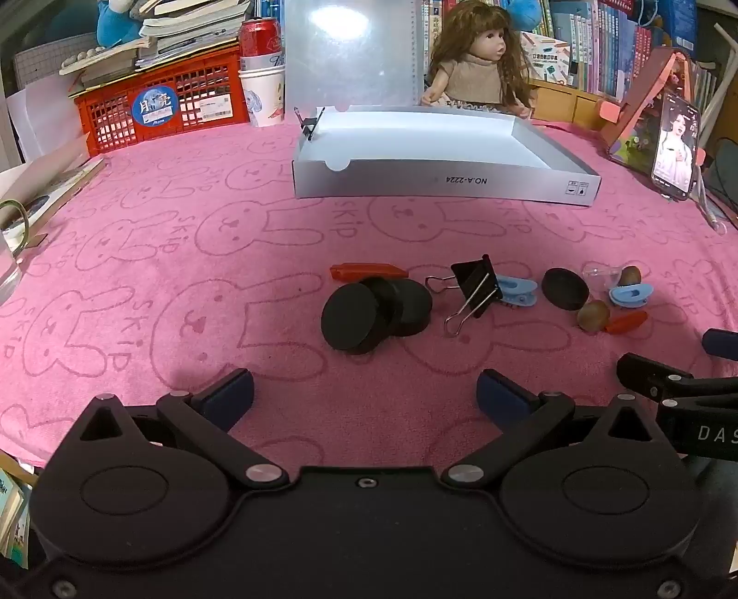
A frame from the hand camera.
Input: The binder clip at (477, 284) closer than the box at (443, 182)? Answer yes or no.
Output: yes
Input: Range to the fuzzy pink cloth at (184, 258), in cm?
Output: roughly 22.4 cm
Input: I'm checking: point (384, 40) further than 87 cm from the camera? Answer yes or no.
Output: no
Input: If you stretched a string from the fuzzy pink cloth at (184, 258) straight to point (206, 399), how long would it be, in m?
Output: roughly 0.159 m
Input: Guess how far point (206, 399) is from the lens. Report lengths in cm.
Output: roughly 10.0 cm
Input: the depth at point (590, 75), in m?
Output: roughly 0.497 m
